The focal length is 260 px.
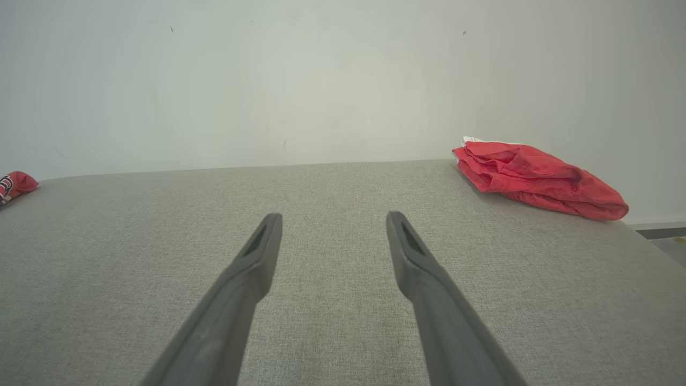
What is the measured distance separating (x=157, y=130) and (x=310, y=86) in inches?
14.83

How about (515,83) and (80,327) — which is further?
(515,83)

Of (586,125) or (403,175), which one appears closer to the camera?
(403,175)

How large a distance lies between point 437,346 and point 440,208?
0.270 meters

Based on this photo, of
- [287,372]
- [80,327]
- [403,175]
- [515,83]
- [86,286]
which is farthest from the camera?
[515,83]

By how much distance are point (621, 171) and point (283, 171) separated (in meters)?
0.823

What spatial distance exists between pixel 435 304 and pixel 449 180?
0.347 metres

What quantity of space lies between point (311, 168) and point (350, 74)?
240mm

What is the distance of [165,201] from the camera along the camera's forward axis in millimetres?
355

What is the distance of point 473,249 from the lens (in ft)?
0.839

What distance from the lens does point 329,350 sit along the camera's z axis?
7.13 inches

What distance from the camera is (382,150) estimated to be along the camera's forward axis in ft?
2.027

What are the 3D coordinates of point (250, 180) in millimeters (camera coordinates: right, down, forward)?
(-148, -50, 405)

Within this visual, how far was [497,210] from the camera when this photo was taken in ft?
1.026

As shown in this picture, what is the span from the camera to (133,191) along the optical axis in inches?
15.34

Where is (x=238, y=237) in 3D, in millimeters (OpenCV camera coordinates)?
(-115, 26, 278)

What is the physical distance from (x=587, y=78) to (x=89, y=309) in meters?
0.878

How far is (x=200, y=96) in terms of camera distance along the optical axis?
0.563 metres

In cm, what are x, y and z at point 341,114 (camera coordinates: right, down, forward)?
(-0.8, -21.9, 58.0)

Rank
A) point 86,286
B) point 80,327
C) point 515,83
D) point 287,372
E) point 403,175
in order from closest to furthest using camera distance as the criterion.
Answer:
point 287,372
point 80,327
point 86,286
point 403,175
point 515,83

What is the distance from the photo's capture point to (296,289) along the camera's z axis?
0.222 m

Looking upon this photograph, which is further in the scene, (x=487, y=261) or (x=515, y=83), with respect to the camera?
(x=515, y=83)

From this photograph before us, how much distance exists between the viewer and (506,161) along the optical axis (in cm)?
32.4
